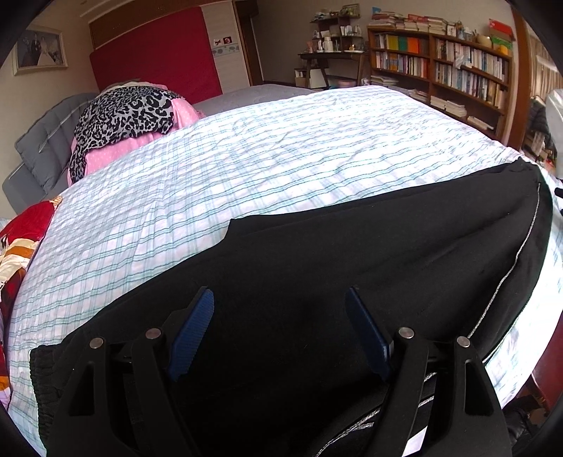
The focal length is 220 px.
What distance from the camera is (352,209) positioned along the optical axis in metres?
0.217

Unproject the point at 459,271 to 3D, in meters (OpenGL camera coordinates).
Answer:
(0.168, -0.038, -0.146)

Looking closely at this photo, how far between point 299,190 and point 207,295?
21.6 cm

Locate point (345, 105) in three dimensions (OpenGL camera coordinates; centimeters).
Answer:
(19.4, 36.5, -52.9)

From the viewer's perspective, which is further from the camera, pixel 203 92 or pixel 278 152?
pixel 203 92

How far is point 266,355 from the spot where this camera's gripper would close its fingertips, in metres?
0.051

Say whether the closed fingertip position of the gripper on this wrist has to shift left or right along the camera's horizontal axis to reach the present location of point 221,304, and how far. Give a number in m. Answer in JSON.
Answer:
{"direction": "left", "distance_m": 0.045}

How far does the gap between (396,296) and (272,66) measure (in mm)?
5216

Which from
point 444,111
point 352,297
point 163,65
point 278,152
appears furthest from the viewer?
point 163,65

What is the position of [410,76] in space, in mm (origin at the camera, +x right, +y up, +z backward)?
(1347, 1582, -1464)

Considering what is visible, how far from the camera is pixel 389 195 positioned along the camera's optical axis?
0.229 metres

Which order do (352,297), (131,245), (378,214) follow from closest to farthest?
1. (352,297)
2. (378,214)
3. (131,245)

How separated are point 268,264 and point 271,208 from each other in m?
0.109

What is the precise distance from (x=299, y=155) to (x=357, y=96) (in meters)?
0.433

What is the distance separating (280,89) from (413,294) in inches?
85.86

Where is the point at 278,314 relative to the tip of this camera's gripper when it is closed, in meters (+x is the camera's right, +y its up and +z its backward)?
(0.000, -0.027, -0.022)

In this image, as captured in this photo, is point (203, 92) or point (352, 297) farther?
point (203, 92)

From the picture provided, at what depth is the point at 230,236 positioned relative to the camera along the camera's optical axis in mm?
212

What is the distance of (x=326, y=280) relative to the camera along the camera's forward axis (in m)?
0.168

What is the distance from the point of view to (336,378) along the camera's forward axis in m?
0.112

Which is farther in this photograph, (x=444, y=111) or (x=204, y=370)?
(x=444, y=111)

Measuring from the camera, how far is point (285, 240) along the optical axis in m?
0.197

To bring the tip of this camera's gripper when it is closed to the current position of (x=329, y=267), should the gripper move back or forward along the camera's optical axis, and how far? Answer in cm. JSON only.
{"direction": "forward", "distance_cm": 4.5}

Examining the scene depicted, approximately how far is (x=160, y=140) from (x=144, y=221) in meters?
0.352

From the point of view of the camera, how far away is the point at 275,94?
1.617 meters

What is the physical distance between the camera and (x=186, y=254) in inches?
9.41

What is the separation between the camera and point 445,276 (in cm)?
14.8
